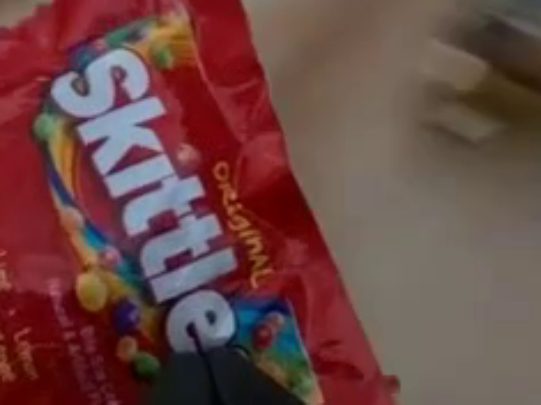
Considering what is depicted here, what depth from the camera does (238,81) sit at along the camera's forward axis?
0.104m

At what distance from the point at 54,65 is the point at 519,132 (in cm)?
6.3

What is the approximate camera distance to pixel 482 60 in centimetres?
11.2

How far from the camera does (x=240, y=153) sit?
0.100 metres

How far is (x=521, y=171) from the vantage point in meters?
0.104

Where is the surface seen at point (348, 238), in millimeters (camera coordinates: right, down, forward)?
(10, 5, 101)

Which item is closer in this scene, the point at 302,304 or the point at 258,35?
the point at 302,304

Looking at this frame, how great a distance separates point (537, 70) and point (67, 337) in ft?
0.235

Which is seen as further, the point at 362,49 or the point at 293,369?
the point at 362,49

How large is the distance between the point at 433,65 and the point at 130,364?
0.060 meters

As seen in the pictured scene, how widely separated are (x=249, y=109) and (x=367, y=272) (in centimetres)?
2.7

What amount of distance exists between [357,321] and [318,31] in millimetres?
46

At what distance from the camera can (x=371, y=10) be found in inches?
4.60

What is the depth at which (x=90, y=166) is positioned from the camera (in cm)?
9.6

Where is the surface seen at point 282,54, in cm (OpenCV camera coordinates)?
(0.1, -2.2, 11.5)

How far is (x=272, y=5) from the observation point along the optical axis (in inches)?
4.67

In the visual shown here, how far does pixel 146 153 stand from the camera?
0.320ft

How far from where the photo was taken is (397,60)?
0.371 ft

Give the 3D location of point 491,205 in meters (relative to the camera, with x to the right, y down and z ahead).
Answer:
(0.027, 0.001, 0.102)

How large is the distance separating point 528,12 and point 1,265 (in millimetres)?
80

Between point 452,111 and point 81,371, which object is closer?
point 81,371
